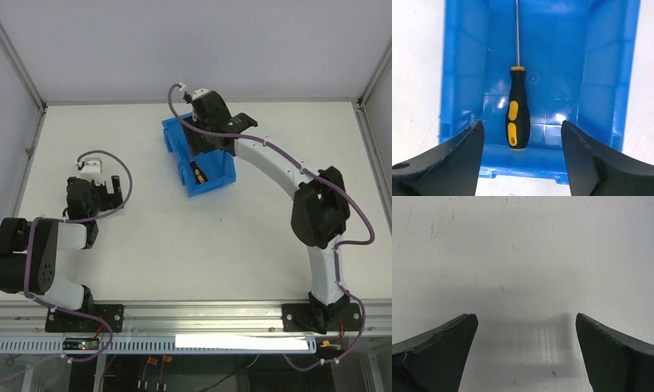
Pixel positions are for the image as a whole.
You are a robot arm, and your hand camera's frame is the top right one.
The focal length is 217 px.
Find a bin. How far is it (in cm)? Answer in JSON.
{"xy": [462, 77], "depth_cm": 19.0}
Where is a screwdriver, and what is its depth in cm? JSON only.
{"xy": [518, 109], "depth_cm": 25.7}
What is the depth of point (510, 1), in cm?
26.8
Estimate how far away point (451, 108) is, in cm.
17.4
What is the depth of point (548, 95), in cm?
28.3
